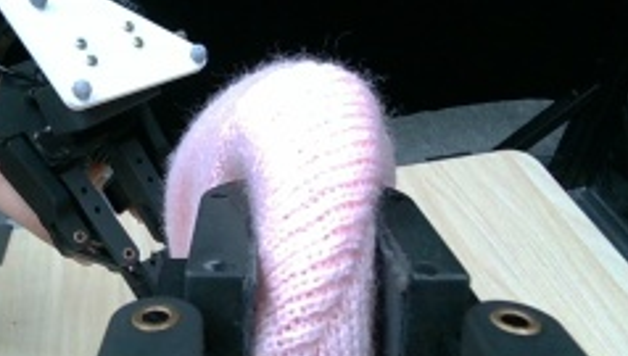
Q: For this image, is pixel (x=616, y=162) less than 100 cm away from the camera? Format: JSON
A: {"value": false}
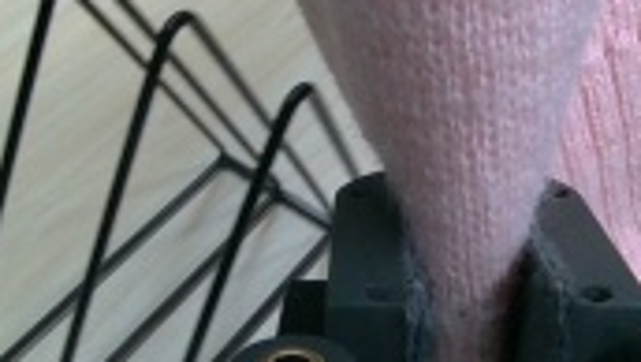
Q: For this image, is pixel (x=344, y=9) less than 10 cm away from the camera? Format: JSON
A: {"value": true}
